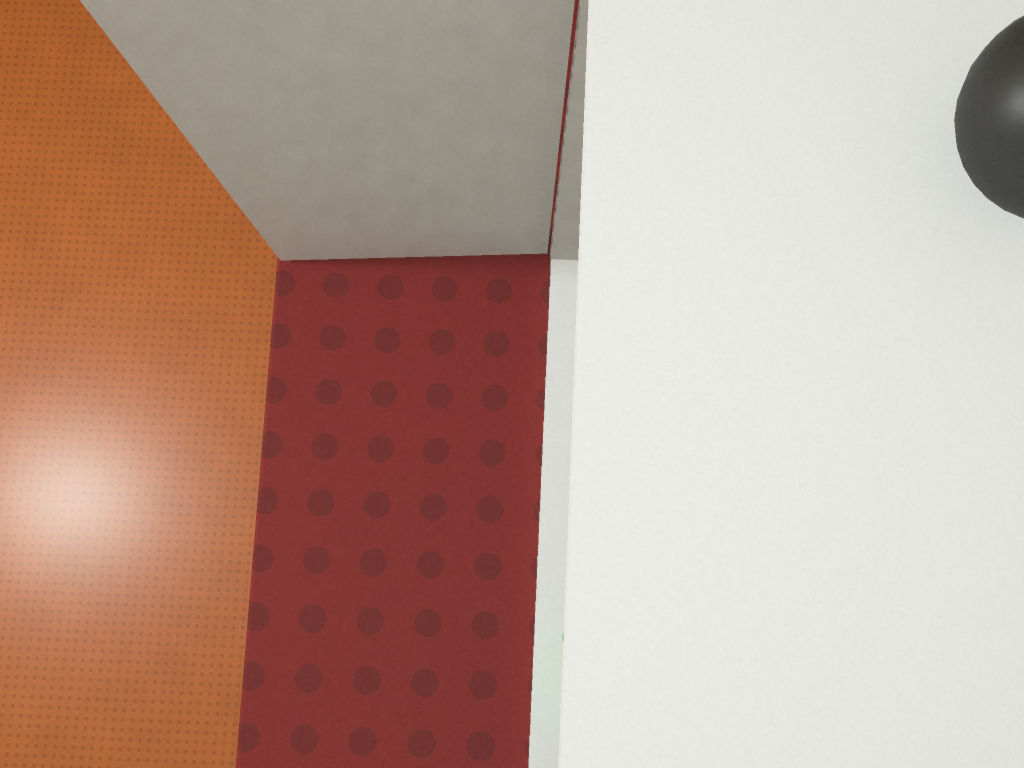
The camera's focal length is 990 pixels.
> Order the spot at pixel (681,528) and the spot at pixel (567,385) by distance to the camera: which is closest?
the spot at pixel (681,528)
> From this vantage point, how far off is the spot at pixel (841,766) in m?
0.190 meters
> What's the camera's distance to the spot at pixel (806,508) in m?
0.199 meters
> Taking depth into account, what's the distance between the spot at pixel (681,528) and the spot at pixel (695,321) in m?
0.043 meters
